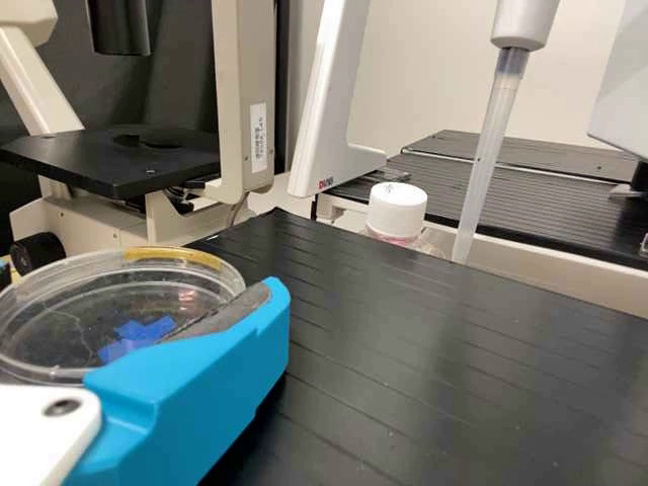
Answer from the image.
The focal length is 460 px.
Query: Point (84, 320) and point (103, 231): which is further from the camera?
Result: Point (103, 231) is more distant.
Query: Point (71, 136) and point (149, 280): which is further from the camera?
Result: Point (71, 136) is more distant.
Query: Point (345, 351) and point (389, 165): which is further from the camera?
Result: Point (389, 165) is more distant.
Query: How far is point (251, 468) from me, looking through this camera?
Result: I'd say 14.4 cm.
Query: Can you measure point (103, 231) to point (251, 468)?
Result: Around 35.5 cm.
